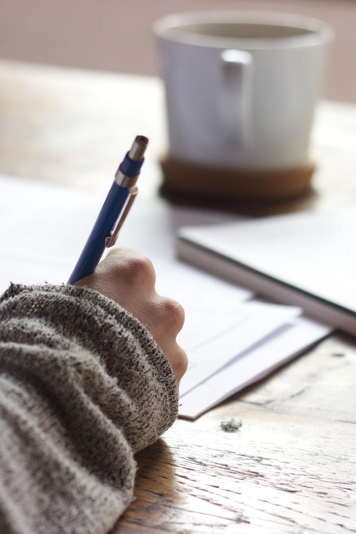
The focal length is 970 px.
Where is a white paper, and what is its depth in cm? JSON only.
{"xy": [253, 365], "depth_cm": 42.3}
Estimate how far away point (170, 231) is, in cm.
57.3
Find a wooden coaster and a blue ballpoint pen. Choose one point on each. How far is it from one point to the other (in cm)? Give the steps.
Wooden coaster: pixel (232, 185), depth ≈ 62.4 cm
Blue ballpoint pen: pixel (112, 211), depth ≈ 36.5 cm
Gap in the image plane ≈ 6.8 cm
Depth gap = 62.4 - 36.5 = 25.9 cm
Distance = √(gap in the image plane² + depth gap²) = √(6.8² + 25.9²) = 26.8 cm
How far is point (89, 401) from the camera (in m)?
0.332
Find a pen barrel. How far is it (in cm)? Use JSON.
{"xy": [100, 232], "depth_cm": 36.8}
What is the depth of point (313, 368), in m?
0.431
